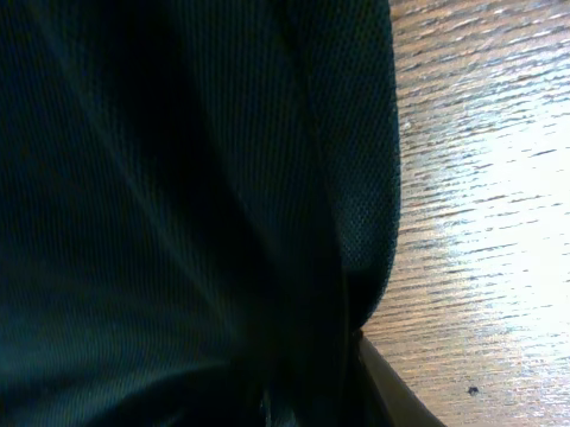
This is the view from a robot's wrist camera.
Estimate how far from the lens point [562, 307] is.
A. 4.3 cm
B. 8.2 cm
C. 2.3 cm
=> B. 8.2 cm
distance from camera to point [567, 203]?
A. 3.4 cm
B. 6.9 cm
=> B. 6.9 cm
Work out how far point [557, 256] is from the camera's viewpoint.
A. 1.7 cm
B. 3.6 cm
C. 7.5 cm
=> C. 7.5 cm
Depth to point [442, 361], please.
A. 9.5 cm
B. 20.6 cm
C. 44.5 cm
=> A. 9.5 cm
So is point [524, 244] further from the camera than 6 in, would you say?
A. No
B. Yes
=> A. No
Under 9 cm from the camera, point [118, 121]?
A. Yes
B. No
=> A. Yes
